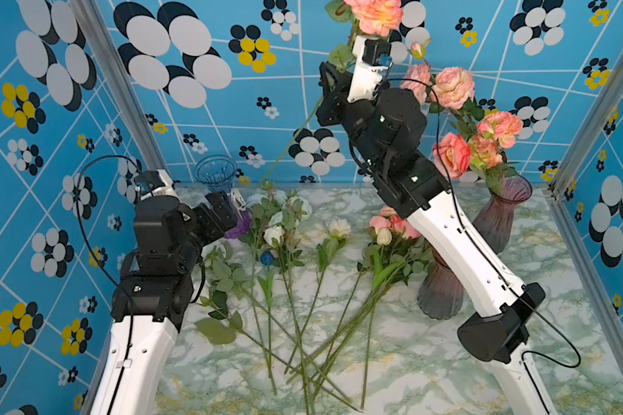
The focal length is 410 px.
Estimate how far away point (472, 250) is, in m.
0.560
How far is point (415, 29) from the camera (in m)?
0.915
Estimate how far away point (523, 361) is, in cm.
61.6
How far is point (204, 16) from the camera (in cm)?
89.1
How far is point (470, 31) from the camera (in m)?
0.917
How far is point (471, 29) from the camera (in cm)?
91.2
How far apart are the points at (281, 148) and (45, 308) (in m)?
0.678
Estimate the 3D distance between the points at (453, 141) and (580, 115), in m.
0.600
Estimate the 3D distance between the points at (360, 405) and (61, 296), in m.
0.636
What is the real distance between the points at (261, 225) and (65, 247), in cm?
43.7
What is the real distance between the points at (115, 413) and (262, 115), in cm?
81.8
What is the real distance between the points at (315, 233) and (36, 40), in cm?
71.5
